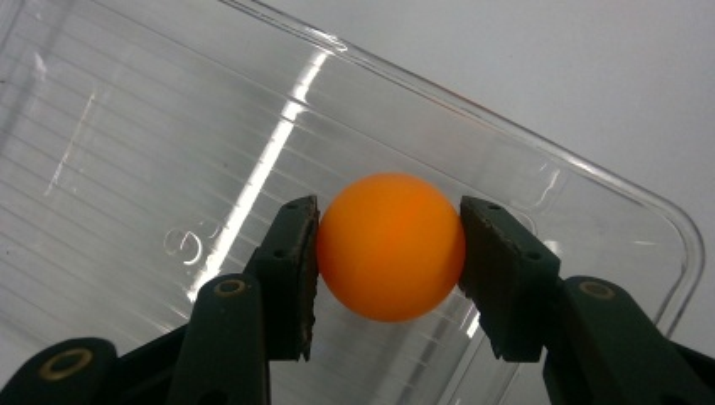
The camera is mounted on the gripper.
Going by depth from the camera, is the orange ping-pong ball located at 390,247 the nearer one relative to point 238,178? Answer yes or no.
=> yes
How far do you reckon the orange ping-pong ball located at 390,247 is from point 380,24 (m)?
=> 0.117 meters
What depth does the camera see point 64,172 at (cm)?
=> 16.9 centimeters
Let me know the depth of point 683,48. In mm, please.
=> 143 millimeters
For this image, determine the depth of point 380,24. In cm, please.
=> 15.6 centimeters
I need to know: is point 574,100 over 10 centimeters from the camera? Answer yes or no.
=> yes
